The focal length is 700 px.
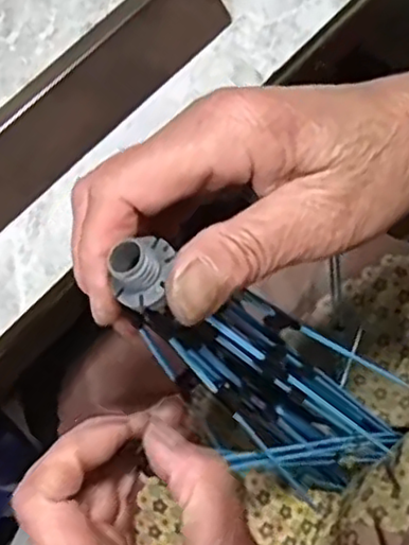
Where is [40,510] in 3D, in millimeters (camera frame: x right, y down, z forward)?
(-53, 78, 221)

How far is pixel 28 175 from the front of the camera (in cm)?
33.9

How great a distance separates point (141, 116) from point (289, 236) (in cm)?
16.8

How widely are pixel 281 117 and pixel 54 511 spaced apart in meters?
0.145

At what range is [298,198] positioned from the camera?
22.4cm

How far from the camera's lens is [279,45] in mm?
372

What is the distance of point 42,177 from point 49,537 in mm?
183

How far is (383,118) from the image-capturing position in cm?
23.4

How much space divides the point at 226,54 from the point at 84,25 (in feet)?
0.256

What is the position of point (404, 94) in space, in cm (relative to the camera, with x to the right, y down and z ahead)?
(6.7, -5.9, 24.3)

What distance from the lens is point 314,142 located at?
8.70 inches

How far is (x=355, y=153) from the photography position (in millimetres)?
225

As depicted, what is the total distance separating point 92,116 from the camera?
34.1cm

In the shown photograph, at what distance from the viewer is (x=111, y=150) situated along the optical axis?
0.358 metres

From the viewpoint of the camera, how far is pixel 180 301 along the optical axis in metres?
0.204

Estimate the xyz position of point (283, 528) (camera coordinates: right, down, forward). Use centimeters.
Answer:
(5.1, 16.5, 44.0)

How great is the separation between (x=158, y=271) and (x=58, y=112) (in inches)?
5.76
